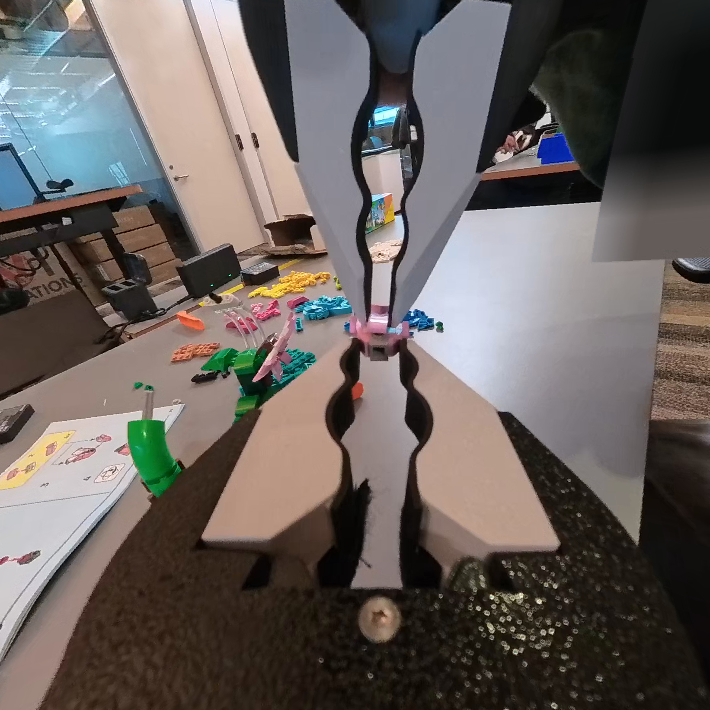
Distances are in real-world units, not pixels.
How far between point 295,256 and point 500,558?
0.76 meters

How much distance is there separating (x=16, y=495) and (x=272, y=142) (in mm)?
5235

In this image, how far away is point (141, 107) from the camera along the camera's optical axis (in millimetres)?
3492

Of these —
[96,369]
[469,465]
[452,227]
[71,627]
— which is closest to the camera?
[469,465]

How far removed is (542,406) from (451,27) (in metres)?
0.20

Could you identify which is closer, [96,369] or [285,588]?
[285,588]

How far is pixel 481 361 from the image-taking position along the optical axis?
0.29 m

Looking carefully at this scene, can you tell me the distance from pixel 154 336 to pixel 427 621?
53.9 cm

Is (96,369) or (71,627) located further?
(96,369)

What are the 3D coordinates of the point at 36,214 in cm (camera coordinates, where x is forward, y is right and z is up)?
(144.0, -119.2, 51.9)

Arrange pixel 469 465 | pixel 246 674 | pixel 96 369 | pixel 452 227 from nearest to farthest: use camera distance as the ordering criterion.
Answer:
1. pixel 246 674
2. pixel 469 465
3. pixel 452 227
4. pixel 96 369

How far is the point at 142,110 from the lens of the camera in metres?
3.48

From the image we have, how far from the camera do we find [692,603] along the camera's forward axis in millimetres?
207

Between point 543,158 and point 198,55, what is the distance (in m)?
3.96

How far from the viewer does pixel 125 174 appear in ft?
11.69

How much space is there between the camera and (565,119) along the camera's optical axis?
7.46 inches

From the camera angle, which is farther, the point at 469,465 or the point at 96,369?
the point at 96,369

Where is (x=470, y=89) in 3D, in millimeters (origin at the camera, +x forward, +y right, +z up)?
(109, 36, 79)

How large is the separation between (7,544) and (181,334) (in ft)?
1.02

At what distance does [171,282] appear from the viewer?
392.0 cm

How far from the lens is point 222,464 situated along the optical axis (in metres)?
0.08

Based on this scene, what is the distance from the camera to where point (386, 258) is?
60.2cm

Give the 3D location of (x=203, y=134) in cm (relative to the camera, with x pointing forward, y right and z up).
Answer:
(403.7, -160.0, 234.2)
